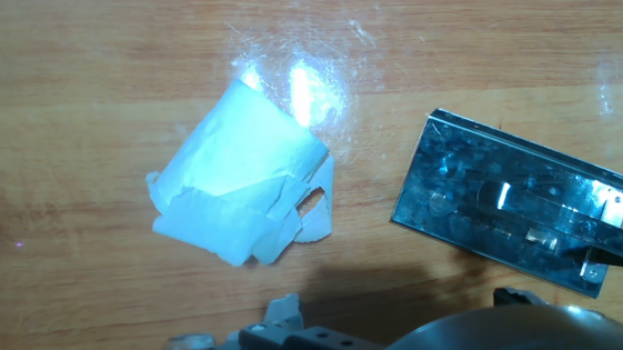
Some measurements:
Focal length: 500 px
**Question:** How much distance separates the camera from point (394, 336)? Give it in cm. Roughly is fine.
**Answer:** About 43 centimetres from the camera.

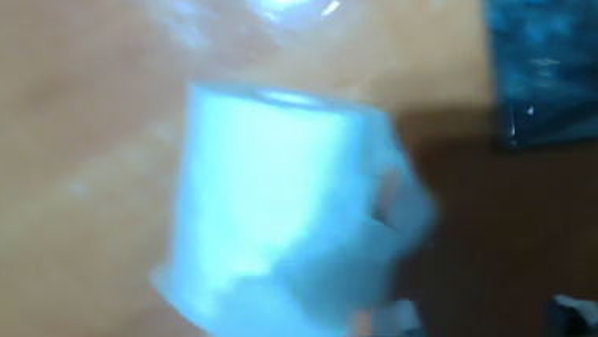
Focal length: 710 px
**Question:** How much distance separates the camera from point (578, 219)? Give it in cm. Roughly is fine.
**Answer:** About 40 centimetres from the camera.

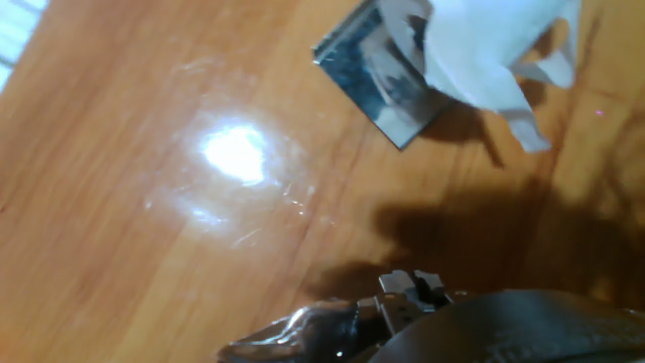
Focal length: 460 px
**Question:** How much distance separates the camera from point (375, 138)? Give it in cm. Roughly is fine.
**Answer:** About 36 centimetres from the camera.

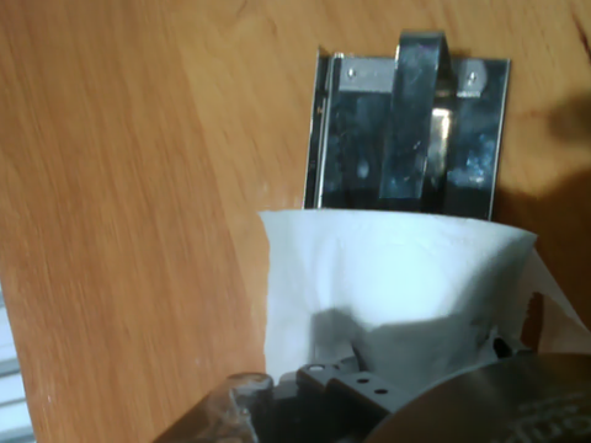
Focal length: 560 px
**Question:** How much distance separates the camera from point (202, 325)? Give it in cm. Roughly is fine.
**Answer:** About 34 centimetres from the camera.

